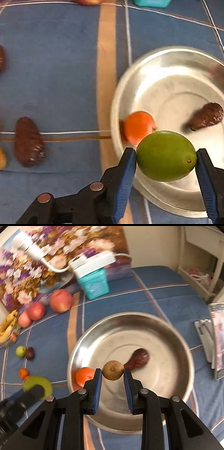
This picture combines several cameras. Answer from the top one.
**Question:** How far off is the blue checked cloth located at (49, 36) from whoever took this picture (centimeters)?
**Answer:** Approximately 23.5 cm.

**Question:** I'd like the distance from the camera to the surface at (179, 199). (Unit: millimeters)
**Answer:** Approximately 177 mm.

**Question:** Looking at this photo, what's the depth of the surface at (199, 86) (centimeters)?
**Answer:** Approximately 24.5 cm.

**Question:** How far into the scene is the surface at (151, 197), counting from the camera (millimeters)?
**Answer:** Approximately 161 mm.

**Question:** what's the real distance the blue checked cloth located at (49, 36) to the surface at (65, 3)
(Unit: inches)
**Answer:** Approximately 3.1 in.

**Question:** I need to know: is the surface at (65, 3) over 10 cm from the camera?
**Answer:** Yes.

